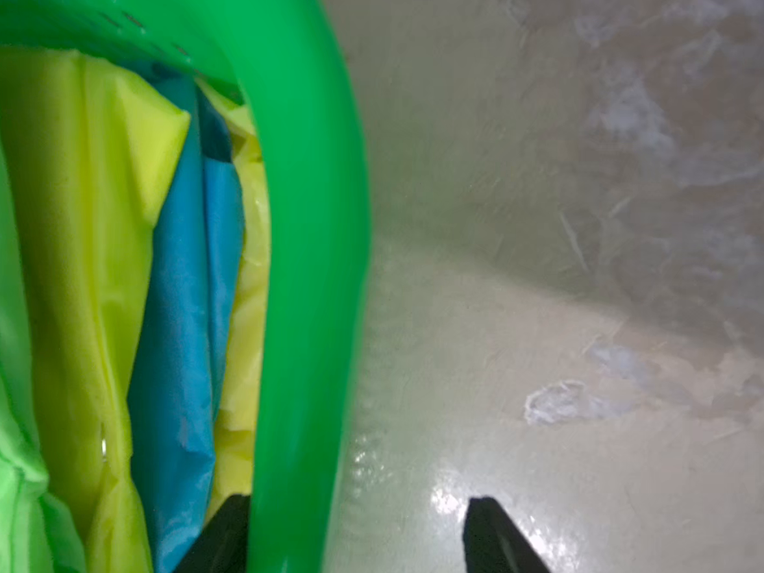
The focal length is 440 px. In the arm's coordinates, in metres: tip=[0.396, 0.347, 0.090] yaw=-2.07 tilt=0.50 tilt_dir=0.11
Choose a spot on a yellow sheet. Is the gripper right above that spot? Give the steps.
Yellow sheet: pixel (91, 130)
Where the gripper would land: (366, 527)
Error right in the image ≈ -0.074 m
Error up in the image ≈ 0.084 m
Image right, in the arm's axes = (cos(yaw), sin(yaw)) = (cos(-2.07), sin(-2.07)) = (-0.479, -0.878)
Image up, in the arm's axes = (-sin(yaw), cos(yaw)) = (0.878, -0.479)
Move = error right · image right + error up · image up = -0.074 · (-0.479, -0.878) + 0.084 · (0.878, -0.479) = (0.109, 0.025) m
New position = tip + move = (0.396, 0.347) + (0.109, 0.025) = (0.505, 0.372) m
Length of the move = √(0.109² + 0.025²) = 0.112 m
Lined up (within 0.02 m)? 0.112 ≥ 0.02, so no
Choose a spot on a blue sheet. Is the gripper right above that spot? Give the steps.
Blue sheet: pixel (199, 233)
Where the gripper would land: (366, 527)
Error right in the image ≈ -0.064 m
Error up in the image ≈ 0.059 m
Image right, in the arm's axes = (cos(yaw), sin(yaw)) = (cos(-2.07), sin(-2.07)) = (-0.479, -0.878)
Image up, in the arm's axes = (-sin(yaw), cos(yaw)) = (0.878, -0.479)
Move = error right · image right + error up · image up = -0.064 · (-0.479, -0.878) + 0.059 · (0.878, -0.479) = (0.082, 0.028) m
New position = tip + move = (0.396, 0.347) + (0.082, 0.028) = (0.478, 0.375) m
Length of the move = √(0.082² + 0.028²) = 0.087 m
Lined up (within 0.02 m)? 0.087 ≥ 0.02, so no
